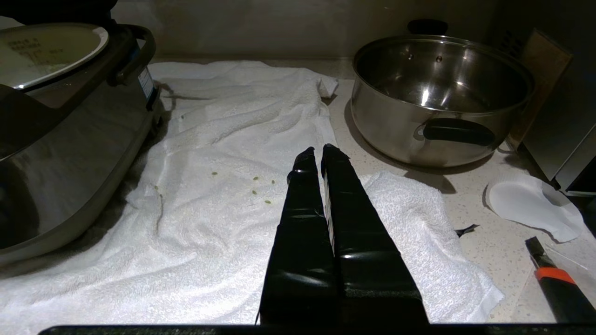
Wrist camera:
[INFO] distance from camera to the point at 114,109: 37.6 centimetres
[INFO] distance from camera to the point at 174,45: 67.6 centimetres
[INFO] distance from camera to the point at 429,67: 53.5 centimetres
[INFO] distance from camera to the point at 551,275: 32.6 centimetres
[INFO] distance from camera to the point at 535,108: 43.3 centimetres
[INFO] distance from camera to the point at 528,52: 45.7 centimetres
